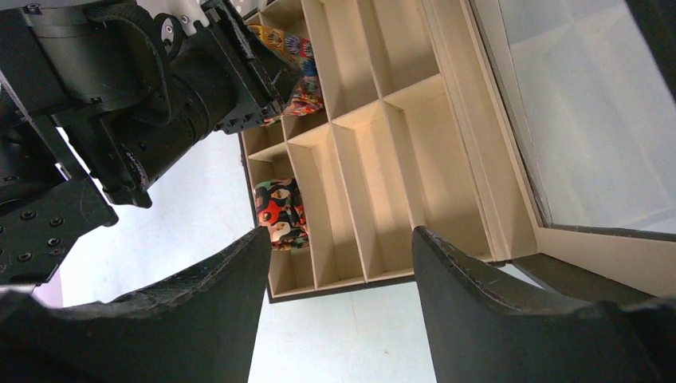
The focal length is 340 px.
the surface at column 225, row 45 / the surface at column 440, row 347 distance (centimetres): 24.7
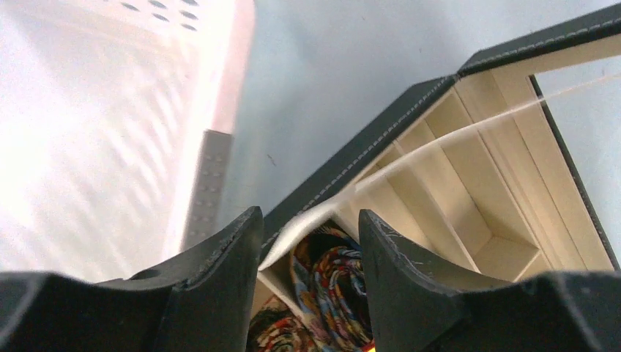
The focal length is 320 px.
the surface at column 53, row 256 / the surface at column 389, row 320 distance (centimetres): 19.9
